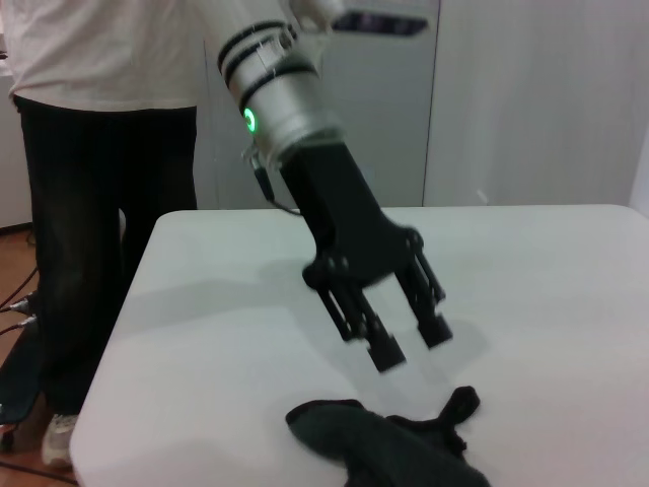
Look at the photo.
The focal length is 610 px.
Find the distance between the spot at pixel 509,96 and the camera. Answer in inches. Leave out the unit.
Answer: 50
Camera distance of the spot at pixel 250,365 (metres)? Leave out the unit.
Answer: 0.48
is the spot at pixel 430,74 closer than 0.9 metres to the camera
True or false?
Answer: false
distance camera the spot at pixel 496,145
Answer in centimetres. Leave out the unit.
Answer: 133
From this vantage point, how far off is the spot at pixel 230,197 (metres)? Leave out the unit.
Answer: 1.68
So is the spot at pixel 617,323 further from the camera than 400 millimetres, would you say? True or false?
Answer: true
